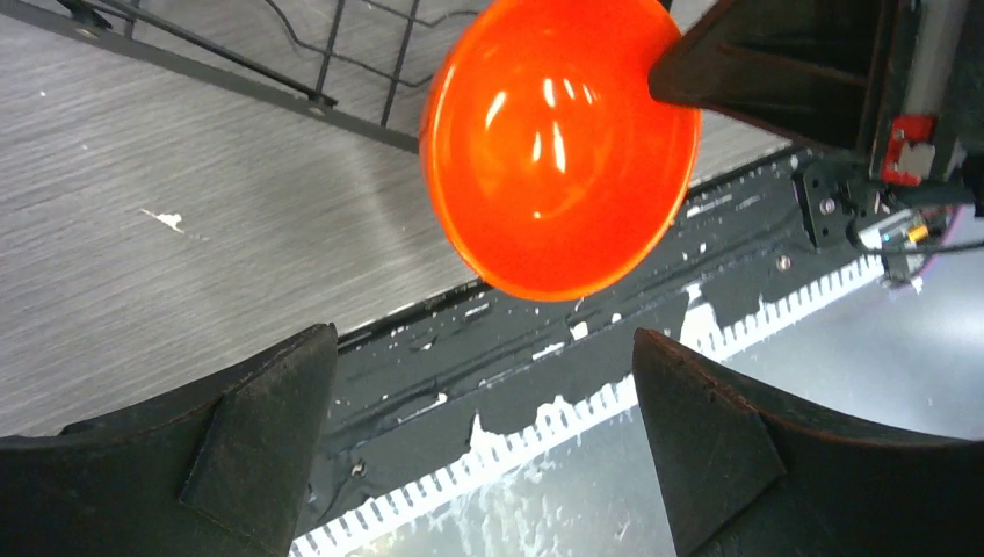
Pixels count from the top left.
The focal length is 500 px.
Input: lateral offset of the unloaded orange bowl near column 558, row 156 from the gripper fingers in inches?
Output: right by 1.2
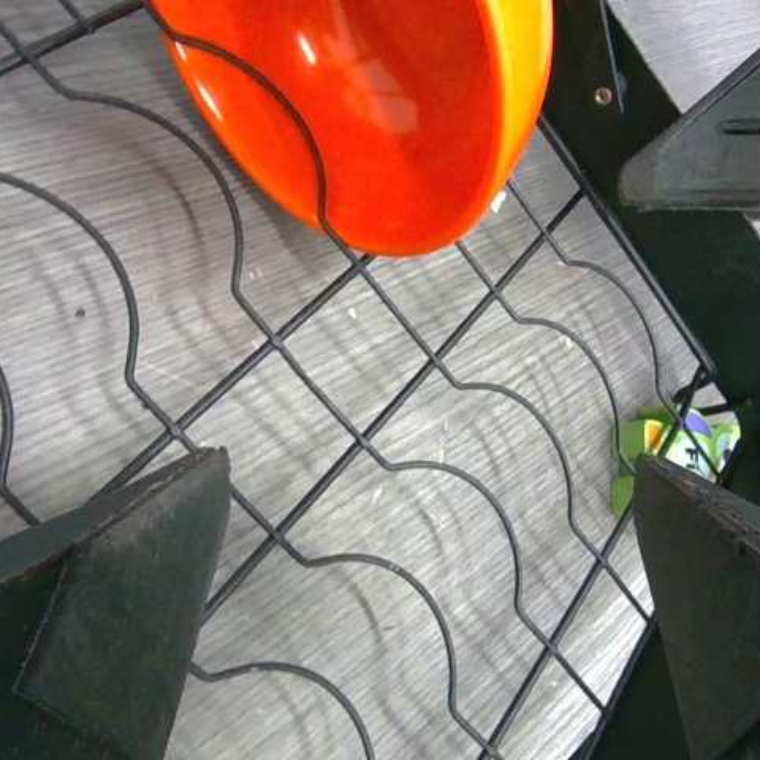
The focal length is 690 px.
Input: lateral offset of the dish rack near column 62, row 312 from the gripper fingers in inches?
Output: left by 3.8
